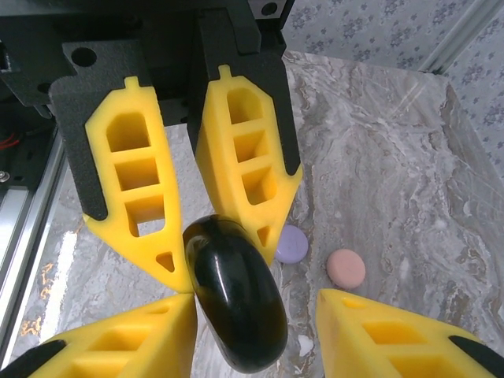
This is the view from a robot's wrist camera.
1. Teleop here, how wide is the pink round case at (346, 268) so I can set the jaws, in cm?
Close to 4.7 cm.
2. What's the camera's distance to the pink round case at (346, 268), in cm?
Depth: 38.0 cm.
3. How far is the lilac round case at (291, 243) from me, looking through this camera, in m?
Around 0.380 m.
